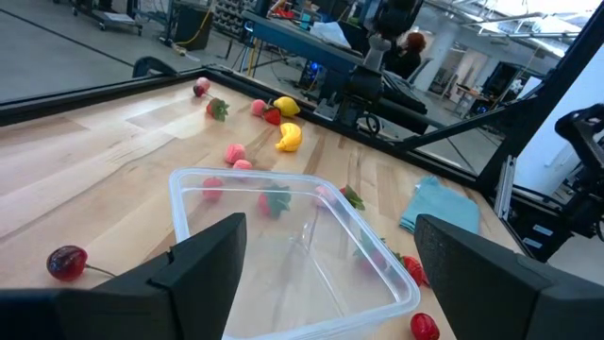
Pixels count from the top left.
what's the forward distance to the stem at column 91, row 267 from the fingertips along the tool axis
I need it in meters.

Only counting the approach direction, the stem at column 91, row 267 is forward of the fingertip plane by 0.106 metres.

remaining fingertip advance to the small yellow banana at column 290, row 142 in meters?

The approach depth from the fingertips to the small yellow banana at column 290, row 142 is about 0.438 metres.

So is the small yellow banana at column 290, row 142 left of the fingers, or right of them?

Aligning the TCP with the small yellow banana at column 290, row 142 requires a shift to the left.

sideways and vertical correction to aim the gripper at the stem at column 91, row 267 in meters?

The horizontal and vertical correction to target the stem at column 91, row 267 is 0.182 metres left and 0.099 metres down.

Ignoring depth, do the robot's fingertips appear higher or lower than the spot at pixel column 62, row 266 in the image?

In the image, the robot's fingertips appear higher than the spot at pixel column 62, row 266.

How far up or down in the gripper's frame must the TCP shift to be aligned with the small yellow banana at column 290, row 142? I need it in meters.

The gripper's vertical error to the small yellow banana at column 290, row 142, expressed in its own frame, is 0.079 metres down.

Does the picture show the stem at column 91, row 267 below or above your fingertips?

The stem at column 91, row 267 appears below the fingertips in the picture.

